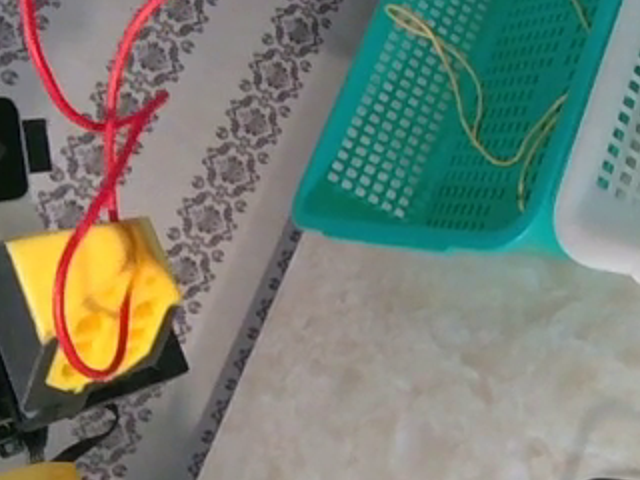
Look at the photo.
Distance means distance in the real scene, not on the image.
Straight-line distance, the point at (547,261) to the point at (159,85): 0.45 meters.
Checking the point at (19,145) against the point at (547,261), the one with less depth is the point at (19,145).
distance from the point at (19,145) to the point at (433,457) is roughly 0.37 meters
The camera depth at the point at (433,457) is 0.56 meters.
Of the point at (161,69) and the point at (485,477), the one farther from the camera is the point at (161,69).
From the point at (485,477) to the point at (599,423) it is 0.09 meters.
